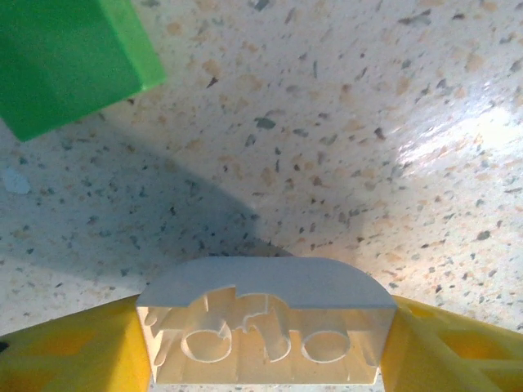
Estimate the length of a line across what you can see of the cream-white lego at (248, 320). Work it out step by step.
True size ≈ 6.4 cm
Edges: (140, 320), (392, 321)
Apparent size = √((392 - 140)² + (321 - 320)²) = 252 px
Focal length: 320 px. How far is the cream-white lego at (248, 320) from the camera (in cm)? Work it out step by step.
Distance from the camera = focal length × true size / apparent size = 320 × 6.4 / 252 = 8.1 cm
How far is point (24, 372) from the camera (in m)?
0.058
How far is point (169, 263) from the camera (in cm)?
10.2
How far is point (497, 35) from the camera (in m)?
0.070
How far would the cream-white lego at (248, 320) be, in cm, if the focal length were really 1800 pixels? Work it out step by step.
Distance from the camera = focal length × true size / apparent size = 1800 × 6.4 / 252 = 45.7 cm
